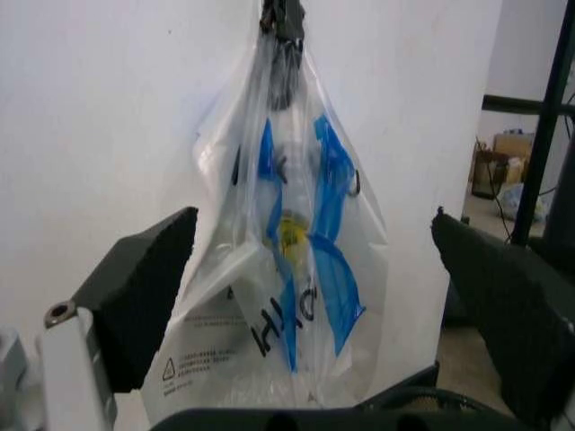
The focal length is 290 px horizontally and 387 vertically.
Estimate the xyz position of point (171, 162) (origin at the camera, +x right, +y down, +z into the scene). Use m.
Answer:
(-0.132, -0.047, 0.333)

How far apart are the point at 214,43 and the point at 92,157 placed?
159 millimetres

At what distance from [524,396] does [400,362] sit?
0.612 meters

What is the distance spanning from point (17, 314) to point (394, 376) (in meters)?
0.633

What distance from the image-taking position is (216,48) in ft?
1.103

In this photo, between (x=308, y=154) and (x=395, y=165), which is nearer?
(x=308, y=154)

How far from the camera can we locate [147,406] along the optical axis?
0.358 metres

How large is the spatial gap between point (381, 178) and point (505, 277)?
1.436ft

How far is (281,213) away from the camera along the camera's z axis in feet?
1.275

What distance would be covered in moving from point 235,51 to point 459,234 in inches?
12.26

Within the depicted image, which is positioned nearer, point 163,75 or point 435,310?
point 163,75

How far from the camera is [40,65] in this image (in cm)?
26.4

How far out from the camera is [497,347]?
8.7 centimetres

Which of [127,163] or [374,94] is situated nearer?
[127,163]

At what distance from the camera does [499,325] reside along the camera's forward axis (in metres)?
0.087

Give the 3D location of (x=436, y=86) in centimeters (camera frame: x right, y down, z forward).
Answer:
(27.5, -18.1, 53.5)

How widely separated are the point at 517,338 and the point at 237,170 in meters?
0.318

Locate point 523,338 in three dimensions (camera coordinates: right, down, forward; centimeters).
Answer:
(6.4, 2.4, 7.8)

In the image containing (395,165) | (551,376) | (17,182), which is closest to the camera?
(551,376)

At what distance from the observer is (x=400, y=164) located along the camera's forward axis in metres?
0.524

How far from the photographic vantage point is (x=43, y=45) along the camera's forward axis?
0.262 metres

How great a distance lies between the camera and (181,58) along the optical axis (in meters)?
0.320

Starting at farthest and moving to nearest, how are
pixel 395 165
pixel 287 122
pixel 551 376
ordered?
pixel 395 165, pixel 287 122, pixel 551 376
